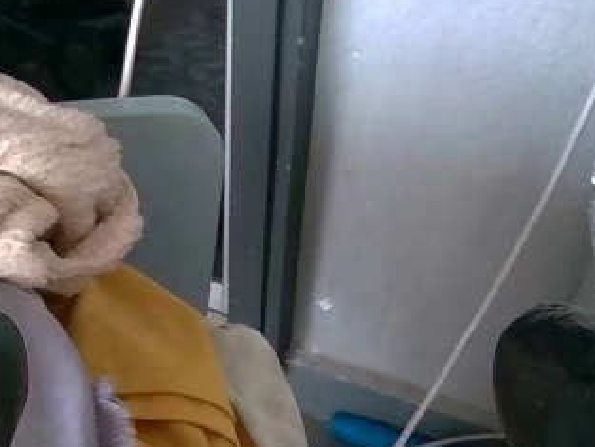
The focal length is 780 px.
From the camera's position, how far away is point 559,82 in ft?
2.55

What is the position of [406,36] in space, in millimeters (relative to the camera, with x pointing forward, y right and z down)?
(810, 106, -184)

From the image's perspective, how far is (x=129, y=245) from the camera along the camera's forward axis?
0.869ft

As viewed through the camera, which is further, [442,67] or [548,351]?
[442,67]

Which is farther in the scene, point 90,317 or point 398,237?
point 398,237

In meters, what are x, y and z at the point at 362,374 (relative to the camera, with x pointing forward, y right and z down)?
(1.035, 0.086, 0.202)

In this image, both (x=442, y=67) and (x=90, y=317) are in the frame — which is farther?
(x=442, y=67)

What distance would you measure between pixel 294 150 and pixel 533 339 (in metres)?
0.78

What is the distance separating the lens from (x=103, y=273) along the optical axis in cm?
26.9

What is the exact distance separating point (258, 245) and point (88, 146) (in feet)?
2.30

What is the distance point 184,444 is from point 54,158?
9.8 cm

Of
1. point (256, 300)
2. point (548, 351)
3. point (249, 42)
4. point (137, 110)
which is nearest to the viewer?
point (548, 351)

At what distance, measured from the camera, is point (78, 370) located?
6.87 inches

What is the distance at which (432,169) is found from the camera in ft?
2.84

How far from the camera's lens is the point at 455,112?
82.9 centimetres

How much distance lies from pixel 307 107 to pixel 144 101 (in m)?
0.38

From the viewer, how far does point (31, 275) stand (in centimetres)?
19.8

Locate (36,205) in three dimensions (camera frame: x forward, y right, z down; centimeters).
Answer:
(22.1, -7.6, -0.5)

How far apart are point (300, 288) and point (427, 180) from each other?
22.8cm

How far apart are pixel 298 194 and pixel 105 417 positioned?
74.4 centimetres

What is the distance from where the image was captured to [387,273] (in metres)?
0.95

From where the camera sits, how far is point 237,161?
2.888ft

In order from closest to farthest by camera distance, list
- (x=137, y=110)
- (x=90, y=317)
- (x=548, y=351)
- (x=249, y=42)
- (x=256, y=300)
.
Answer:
(x=548, y=351), (x=90, y=317), (x=137, y=110), (x=249, y=42), (x=256, y=300)
